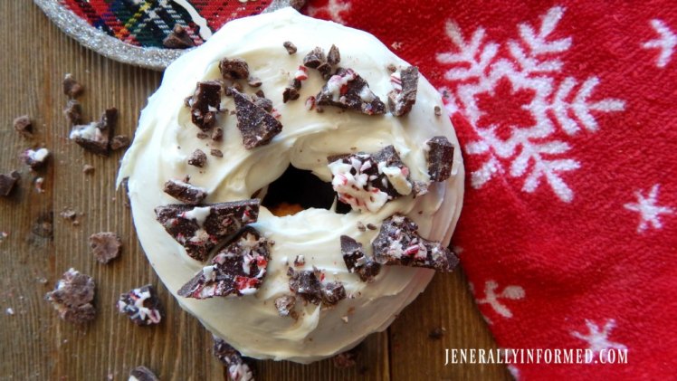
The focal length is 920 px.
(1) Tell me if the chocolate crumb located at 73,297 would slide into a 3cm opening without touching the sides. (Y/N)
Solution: Y
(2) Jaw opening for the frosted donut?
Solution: 8.6cm
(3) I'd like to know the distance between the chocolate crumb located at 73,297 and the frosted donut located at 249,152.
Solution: 8.5cm
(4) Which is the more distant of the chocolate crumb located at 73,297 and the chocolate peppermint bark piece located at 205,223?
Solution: The chocolate crumb
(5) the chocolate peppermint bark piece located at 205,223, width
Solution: 1.3cm
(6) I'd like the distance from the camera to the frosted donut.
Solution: 22.6cm
